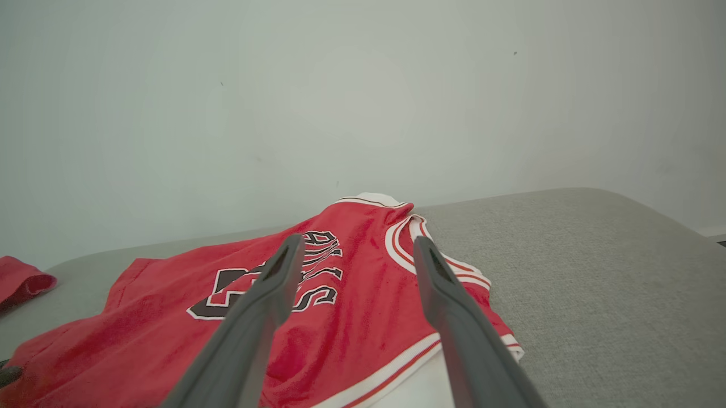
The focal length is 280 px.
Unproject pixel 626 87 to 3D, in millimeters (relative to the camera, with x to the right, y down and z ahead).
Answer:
(483, -211, 483)

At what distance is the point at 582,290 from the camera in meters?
0.228

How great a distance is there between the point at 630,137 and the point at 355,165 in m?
0.545

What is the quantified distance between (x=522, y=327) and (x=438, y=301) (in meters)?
0.173

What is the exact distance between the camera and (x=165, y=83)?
1.750 ft

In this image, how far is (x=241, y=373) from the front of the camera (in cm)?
6.1

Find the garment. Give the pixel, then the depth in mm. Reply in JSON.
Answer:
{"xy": [363, 317], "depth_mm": 227}

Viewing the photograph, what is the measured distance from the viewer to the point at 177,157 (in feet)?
1.975

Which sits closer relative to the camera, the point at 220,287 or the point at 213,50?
the point at 220,287

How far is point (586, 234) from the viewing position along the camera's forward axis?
0.978 feet

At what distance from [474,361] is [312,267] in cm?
23.3

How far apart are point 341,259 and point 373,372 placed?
118 mm

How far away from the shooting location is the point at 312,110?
54.0 centimetres

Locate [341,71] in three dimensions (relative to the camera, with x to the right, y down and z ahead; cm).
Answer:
(-3.4, -24.1, 50.6)

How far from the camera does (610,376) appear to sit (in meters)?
0.166

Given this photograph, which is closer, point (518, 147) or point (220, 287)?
point (220, 287)

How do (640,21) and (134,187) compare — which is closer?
(640,21)

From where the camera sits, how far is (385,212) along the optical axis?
1.210ft
